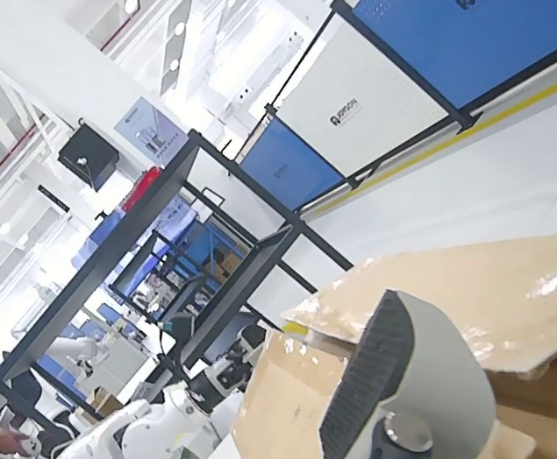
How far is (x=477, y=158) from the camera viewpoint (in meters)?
2.54

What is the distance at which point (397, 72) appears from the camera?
9.699 feet

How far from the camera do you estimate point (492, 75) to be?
2.76m

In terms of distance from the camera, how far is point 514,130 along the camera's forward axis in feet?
7.99

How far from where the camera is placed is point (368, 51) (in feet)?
9.65

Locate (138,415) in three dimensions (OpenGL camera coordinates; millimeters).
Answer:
(-204, -281, -577)

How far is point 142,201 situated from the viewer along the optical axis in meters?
1.02

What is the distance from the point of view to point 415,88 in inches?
117.40

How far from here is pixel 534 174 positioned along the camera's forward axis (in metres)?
2.00

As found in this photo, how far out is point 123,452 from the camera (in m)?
0.56
